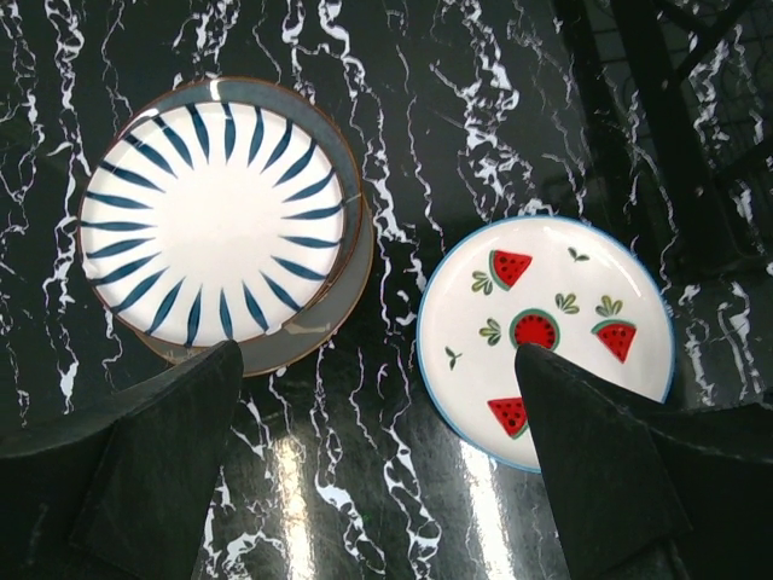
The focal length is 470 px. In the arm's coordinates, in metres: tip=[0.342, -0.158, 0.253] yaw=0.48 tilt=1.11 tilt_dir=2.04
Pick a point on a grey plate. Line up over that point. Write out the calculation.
Grey plate: at (341, 296)
Going straight down, the gripper lands at: (381, 389)
Offset right in the picture ~ -0.032 m
Offset up in the picture ~ 0.070 m
Picture right, in the arm's axes = (cos(yaw), sin(yaw)) = (cos(0.48), sin(0.48)) = (0.887, 0.462)
Picture up, in the arm's axes = (-sin(yaw), cos(yaw)) = (-0.462, 0.887)
Move = offset right * picture right + offset up * picture up = -0.032 * (0.887, 0.462) + 0.070 * (-0.462, 0.887) = (-0.061, 0.047) m
Target = tip + move = (0.342, -0.158) + (-0.061, 0.047) = (0.281, -0.111) m
Distance to move = sqrt((-0.061)**2 + 0.047**2) = 0.077 m
Lined up before the move (within 0.02 m)? 0.077 >= 0.02, so no
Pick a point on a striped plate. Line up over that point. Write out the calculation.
Striped plate: at (210, 218)
Going straight down, the gripper lands at: (381, 389)
Offset right in the picture ~ -0.133 m
Offset up in the picture ~ 0.127 m
Picture right, in the arm's axes = (cos(yaw), sin(yaw)) = (cos(0.48), sin(0.48)) = (0.887, 0.462)
Picture up, in the arm's axes = (-sin(yaw), cos(yaw)) = (-0.462, 0.887)
Move = offset right * picture right + offset up * picture up = -0.133 * (0.887, 0.462) + 0.127 * (-0.462, 0.887) = (-0.177, 0.051) m
Target = tip + move = (0.342, -0.158) + (-0.177, 0.051) = (0.165, -0.107) m
Distance to move = sqrt((-0.177)**2 + 0.051**2) = 0.184 m
Lined up before the move (within 0.02 m)? 0.184 >= 0.02, so no
